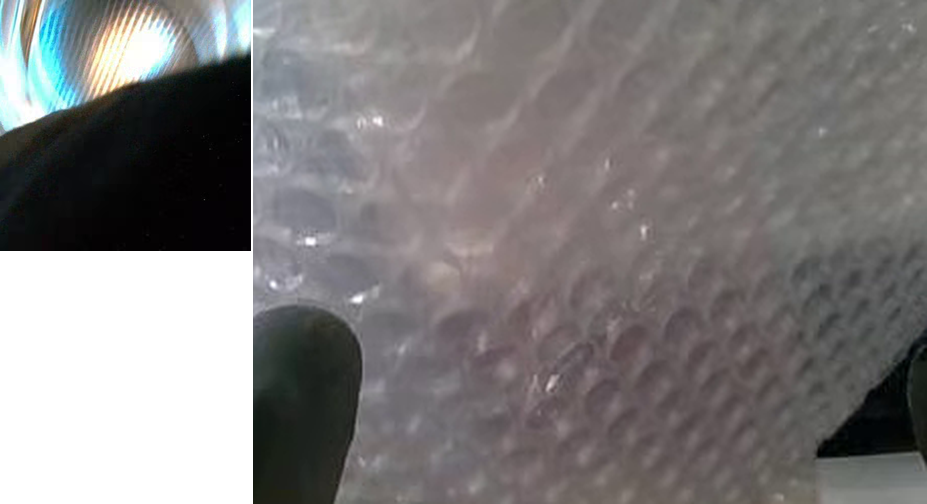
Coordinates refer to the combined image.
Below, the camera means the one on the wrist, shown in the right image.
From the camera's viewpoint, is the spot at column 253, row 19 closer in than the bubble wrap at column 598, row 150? yes
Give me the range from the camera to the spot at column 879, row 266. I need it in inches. 6.8 inches
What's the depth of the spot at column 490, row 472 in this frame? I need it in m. 0.140 meters
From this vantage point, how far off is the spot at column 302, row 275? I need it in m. 0.112 meters
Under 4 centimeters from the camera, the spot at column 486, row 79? no
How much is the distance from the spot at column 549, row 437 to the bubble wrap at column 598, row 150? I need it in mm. 53 millimeters
